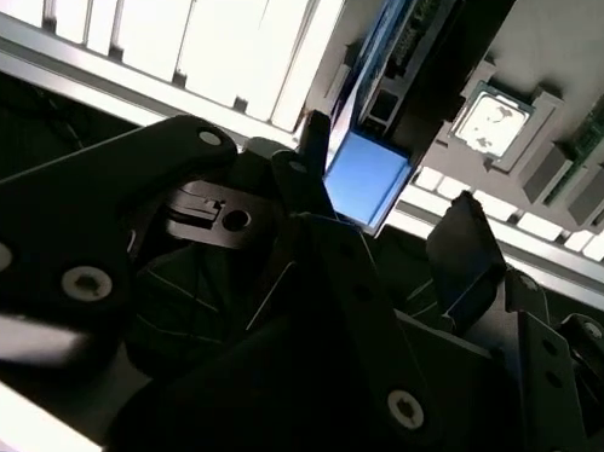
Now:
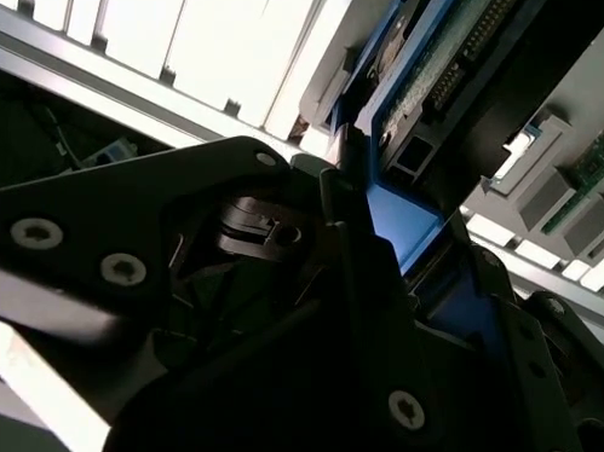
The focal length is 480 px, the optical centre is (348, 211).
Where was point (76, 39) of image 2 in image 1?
[95, 50]
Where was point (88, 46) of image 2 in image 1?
[106, 56]
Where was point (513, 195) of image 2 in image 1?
[514, 171]
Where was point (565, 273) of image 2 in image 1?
[568, 244]
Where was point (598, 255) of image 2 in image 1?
[601, 223]
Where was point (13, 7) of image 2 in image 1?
[38, 25]
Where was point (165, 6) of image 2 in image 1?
[174, 13]
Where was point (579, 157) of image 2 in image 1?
[575, 131]
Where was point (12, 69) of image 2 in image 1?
[35, 80]
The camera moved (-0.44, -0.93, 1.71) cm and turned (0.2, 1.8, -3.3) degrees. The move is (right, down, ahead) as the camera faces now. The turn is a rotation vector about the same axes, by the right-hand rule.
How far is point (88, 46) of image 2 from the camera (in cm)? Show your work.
Match in image 1: (106, 56)
Lens distortion: small
Without the rotation = (106, 56) rotated by (-0.2, -1.8, 3.3) degrees = (97, 41)
Parallax in x = 97 - 88 = 9 px, too small to triangulate
Estimated depth ≈ 26.5 cm
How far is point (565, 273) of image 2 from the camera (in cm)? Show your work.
Match in image 1: (568, 244)
Lens distortion: small
Without the rotation = (568, 244) rotated by (-0.2, -1.8, 3.3) degrees = (548, 257)
Parallax in x = 548 - 565 = -17 px
Pixels from centre = 548 - 348 = 200 px
Depth = (focal length · move right - pixels from centre · move ahead) / parallax = (480 · (-0.44) - 200 · 1.71) / (-17) = (-211.2 - 342) / (-17) = -553.2 / (-17) = 32.5 cm
